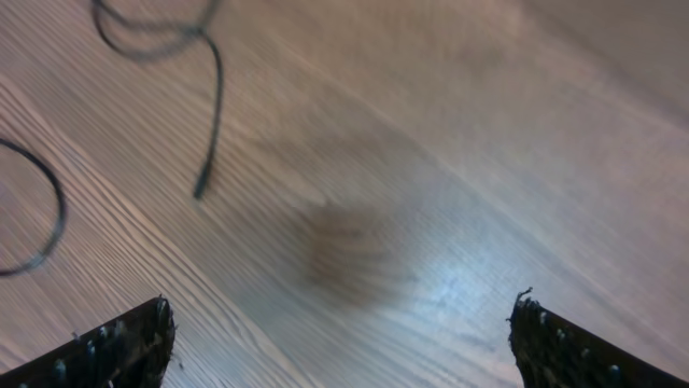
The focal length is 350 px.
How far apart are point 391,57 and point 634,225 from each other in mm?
259

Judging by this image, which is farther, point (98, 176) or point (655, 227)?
point (98, 176)

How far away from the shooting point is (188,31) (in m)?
0.34

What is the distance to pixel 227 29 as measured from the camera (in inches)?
13.44

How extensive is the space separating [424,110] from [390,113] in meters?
0.03

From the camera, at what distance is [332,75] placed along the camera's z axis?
1.079 feet

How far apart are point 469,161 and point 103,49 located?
373 mm

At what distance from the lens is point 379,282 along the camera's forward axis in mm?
303

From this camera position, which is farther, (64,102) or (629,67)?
(64,102)

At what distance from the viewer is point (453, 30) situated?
12.90 inches

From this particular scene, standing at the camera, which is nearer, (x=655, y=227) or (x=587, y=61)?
(x=655, y=227)

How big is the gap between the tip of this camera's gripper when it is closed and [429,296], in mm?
222

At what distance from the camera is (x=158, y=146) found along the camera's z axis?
330 mm

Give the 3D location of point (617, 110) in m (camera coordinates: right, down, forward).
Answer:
(0.243, -0.075, 0.310)

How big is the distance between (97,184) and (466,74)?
0.36 meters

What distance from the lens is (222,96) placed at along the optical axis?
333mm

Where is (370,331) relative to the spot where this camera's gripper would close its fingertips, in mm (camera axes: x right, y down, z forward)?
(22, 83, 203)

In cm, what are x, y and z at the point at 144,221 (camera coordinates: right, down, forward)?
(-18.6, 2.5, 32.2)

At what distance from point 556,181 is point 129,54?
42.1cm

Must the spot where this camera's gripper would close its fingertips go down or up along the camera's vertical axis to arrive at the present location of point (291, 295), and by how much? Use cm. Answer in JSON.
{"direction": "down", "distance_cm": 5.5}

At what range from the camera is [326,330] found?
30.0 centimetres

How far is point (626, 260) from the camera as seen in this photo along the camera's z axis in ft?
0.96

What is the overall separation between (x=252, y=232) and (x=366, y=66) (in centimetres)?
18.6

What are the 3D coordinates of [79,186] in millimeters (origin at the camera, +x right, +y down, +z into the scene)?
(-254, -7, 330)

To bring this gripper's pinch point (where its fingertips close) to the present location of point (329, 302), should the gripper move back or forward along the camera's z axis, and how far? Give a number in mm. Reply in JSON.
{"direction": "forward", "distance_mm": 208}
